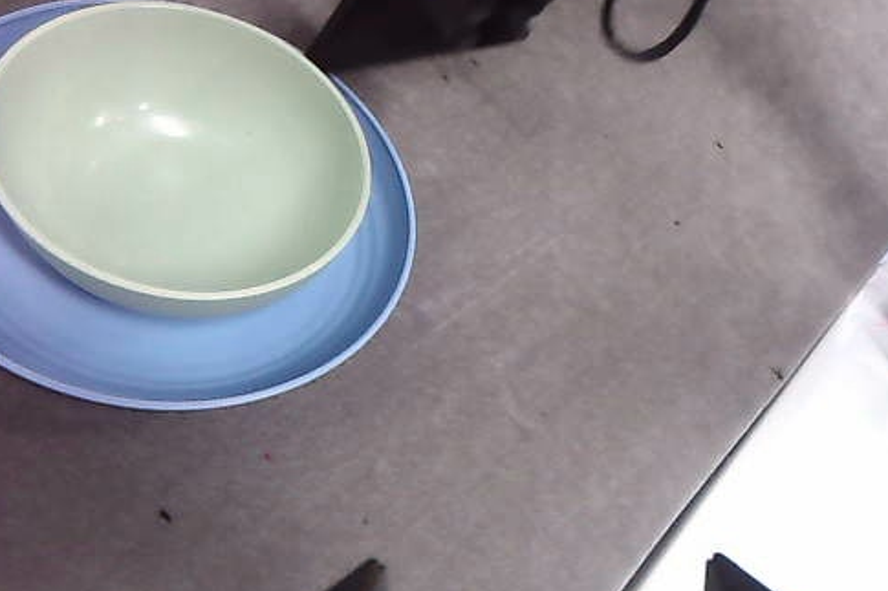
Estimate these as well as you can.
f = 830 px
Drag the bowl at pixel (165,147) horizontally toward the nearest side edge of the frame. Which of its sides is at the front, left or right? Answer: left
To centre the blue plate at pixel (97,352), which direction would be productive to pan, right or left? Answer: left
